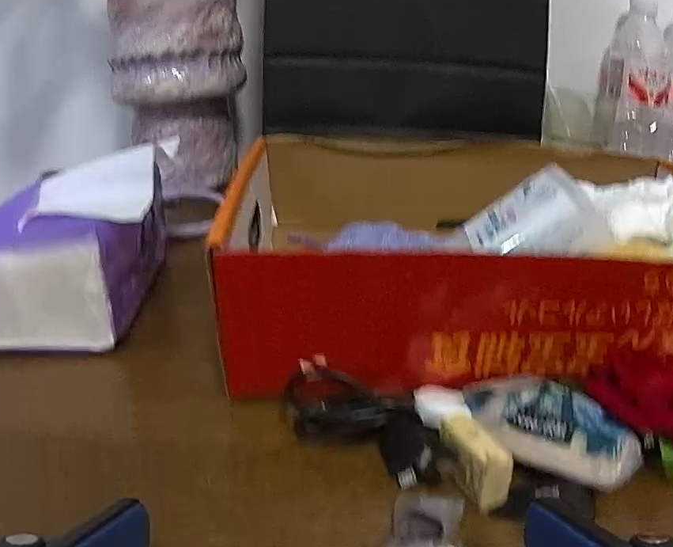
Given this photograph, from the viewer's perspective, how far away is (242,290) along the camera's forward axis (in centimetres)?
23.0

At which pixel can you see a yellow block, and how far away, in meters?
(474, 452), 0.192 meters

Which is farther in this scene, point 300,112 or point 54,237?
point 300,112

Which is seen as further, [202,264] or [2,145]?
[2,145]

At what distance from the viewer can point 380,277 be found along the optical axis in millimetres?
228

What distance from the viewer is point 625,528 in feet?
0.59

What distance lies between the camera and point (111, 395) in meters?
0.26

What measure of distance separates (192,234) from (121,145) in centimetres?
27.4

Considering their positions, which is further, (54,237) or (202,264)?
(202,264)

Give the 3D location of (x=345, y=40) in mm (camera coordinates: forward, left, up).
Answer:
(503, -8, 210)

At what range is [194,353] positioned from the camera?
0.29m

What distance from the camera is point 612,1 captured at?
0.57 meters

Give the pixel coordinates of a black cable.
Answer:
(334, 400)

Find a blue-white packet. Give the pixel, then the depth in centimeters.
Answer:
(556, 432), 20.5 centimeters

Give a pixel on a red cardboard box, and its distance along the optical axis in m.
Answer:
(524, 321), 0.239 m

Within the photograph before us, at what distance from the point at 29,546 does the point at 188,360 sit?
0.20m

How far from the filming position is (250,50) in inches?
23.61

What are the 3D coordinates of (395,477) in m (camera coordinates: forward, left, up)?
(0.208, -0.022, -0.075)

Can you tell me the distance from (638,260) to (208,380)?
0.665 feet

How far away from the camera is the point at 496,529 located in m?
0.18

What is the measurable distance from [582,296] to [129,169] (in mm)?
247

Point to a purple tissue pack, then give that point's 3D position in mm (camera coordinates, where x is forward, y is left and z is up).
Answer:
(58, 266), at (272, 138, 7)
